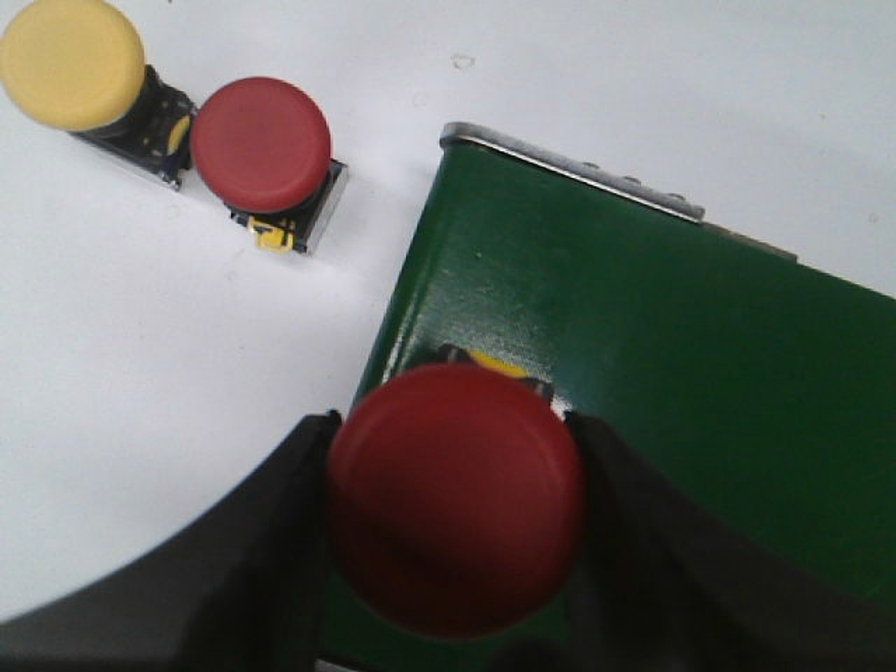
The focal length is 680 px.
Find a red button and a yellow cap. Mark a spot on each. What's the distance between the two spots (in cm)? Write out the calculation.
Red button: pixel (259, 140), depth ≈ 19.2 cm
Yellow cap: pixel (73, 63), depth ≈ 18.9 cm
Gap across the image ≈ 5.4 cm
Depth gap = 19.2 - 18.9 = 0.3 cm
Distance = √(gap across the image² + depth gap²) = √(5.4² + 0.3²) = 5.4 cm
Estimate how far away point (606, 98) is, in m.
0.28
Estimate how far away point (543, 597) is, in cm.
10.2
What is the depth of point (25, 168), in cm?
25.8
